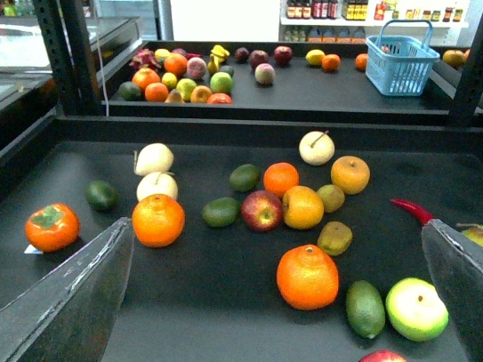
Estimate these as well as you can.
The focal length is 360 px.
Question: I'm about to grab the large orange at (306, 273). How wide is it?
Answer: 93 mm

